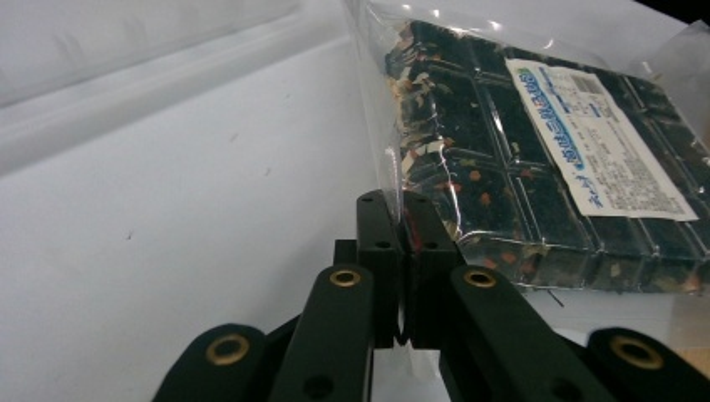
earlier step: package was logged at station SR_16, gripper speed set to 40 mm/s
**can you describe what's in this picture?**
a black gripper with brass-coloured rings is at the edge of a clear plastic package holding a dark, speckled block with a white printed label, all over a white surface.

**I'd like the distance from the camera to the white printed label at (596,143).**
approximately 16.3 centimetres

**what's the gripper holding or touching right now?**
it's pinching the edge of a clear plastic package.

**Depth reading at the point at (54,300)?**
approximately 10.2 centimetres

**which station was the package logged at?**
it was logged at station SR_16.

